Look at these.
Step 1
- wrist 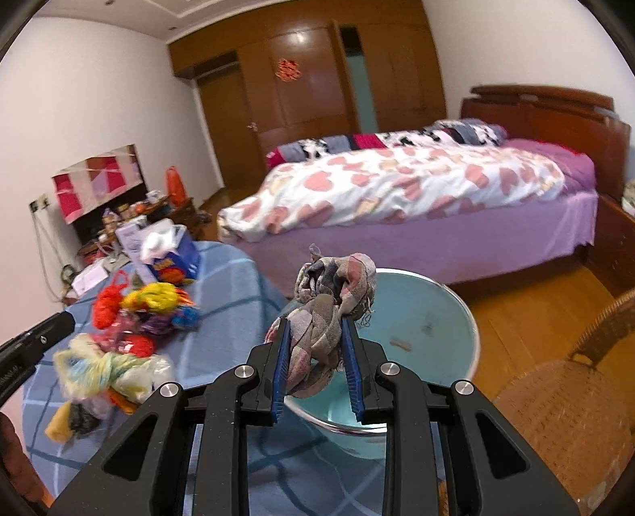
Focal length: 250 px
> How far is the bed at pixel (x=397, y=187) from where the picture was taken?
742mm
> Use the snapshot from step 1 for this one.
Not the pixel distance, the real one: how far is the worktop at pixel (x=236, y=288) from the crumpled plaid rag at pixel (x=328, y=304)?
238mm
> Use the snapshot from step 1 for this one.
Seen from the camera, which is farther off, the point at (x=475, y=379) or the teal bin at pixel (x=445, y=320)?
the point at (x=475, y=379)
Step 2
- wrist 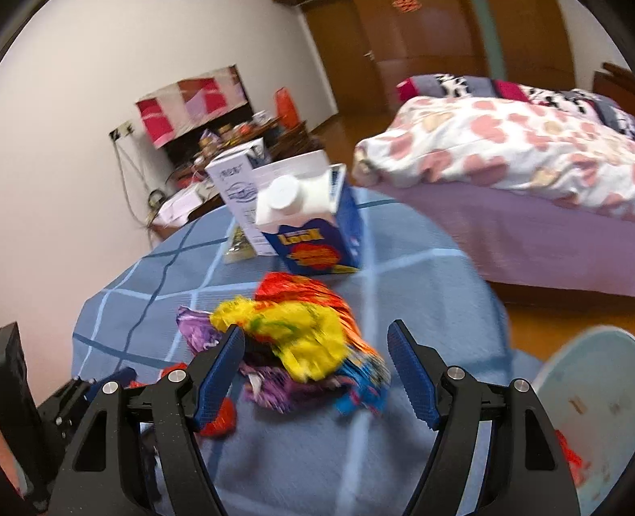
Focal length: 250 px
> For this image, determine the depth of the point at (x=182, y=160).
1359mm
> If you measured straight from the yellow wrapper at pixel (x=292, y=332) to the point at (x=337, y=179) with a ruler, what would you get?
133mm
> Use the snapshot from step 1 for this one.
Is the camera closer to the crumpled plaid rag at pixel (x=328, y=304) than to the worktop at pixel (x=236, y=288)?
yes
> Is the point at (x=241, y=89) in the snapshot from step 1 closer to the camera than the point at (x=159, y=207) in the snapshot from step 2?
no
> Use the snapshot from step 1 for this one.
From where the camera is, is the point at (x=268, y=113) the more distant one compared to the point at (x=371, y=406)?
yes
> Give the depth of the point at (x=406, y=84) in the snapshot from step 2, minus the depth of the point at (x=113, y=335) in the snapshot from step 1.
904mm
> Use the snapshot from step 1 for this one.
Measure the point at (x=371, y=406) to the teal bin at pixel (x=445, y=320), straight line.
250mm
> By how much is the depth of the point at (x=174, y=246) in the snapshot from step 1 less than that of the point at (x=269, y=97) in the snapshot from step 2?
1847mm
